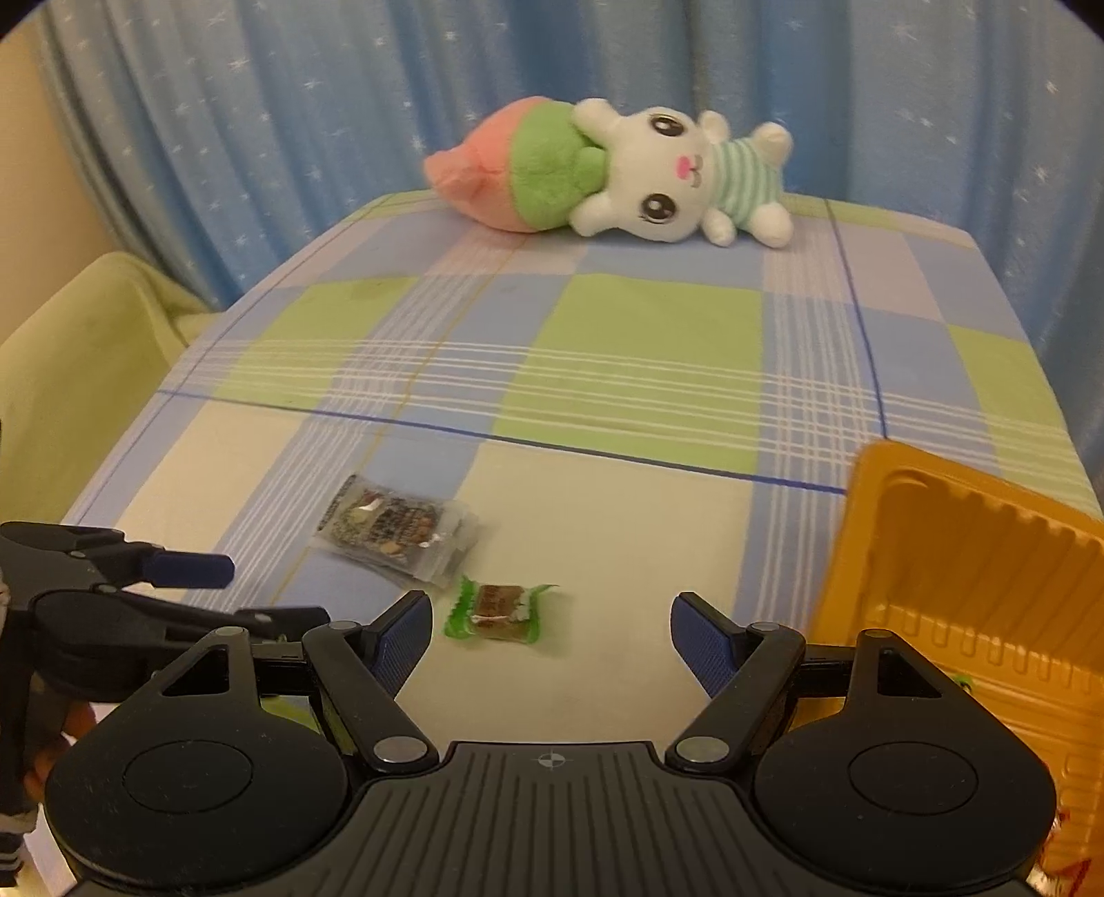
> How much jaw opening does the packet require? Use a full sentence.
Measured across, the packet comes to 0.038 metres.
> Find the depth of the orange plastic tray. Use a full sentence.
The distance from the camera to the orange plastic tray is 0.149 metres.
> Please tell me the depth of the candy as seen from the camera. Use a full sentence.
Seen from the camera, the candy lies at a depth of 0.207 metres.
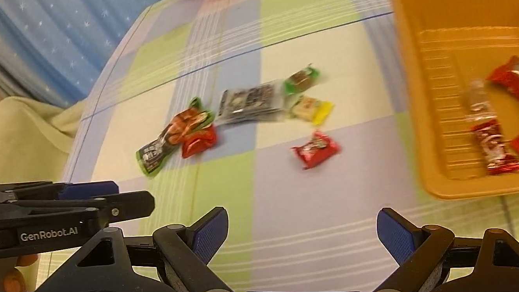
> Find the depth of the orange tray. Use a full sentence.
The distance from the camera to the orange tray is 0.205 metres.
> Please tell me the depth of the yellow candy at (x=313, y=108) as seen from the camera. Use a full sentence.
Seen from the camera, the yellow candy at (x=313, y=108) lies at a depth of 0.298 metres.
